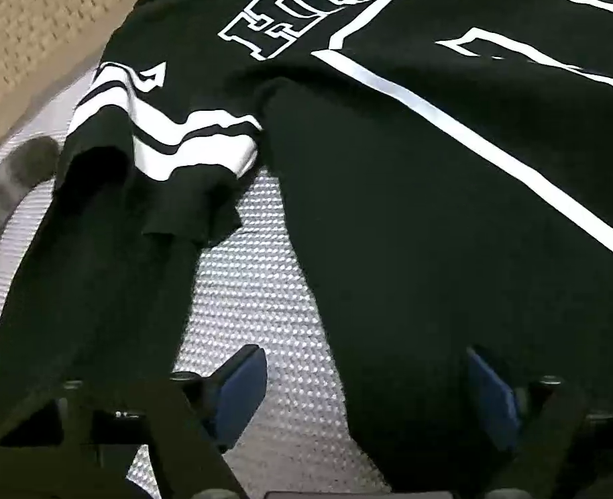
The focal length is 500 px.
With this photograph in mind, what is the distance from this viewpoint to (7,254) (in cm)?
30.4

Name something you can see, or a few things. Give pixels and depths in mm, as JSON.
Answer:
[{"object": "black long-sleeved jersey", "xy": [506, 189], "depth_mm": 176}, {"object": "striped sleeve", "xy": [157, 147], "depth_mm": 270}]

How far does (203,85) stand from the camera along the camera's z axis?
0.289 meters

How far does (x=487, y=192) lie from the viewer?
0.179 m

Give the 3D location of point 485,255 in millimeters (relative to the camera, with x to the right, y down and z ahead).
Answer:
(62, 2, 167)

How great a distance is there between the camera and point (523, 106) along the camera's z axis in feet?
0.605

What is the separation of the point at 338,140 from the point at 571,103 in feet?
0.326

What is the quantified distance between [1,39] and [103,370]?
1.225 ft

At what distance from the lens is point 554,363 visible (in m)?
0.140

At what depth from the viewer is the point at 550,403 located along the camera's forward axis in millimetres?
86

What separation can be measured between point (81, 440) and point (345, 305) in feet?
0.374

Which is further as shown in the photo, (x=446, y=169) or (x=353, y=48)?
(x=353, y=48)

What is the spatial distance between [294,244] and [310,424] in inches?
2.73

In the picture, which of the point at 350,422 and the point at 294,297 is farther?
the point at 294,297

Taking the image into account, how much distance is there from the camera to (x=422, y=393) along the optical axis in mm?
152

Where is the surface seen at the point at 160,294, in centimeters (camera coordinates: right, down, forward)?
(-6.6, 2.0, 22.1)

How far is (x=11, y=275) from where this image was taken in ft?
0.952

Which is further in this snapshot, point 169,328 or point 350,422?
point 169,328
